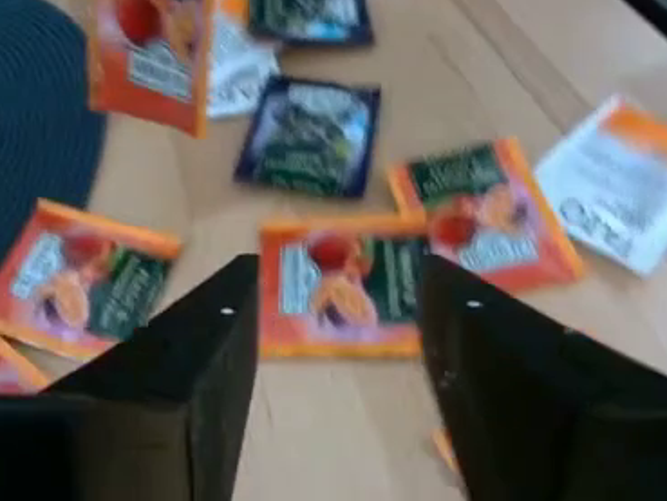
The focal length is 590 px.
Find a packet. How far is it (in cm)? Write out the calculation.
Location: (67, 301)
Edge pixels: (50, 349), (97, 216)
Span in pixels = √((97 − 50)² + (349 − 216)²) = 141 px
Real span ≈ 6.5 cm
Depth = focal length × real span / span in pixels = 590 × 6.5 / 141 = 27.2 cm
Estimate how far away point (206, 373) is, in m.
0.064
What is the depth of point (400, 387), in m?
0.223
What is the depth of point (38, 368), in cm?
24.2
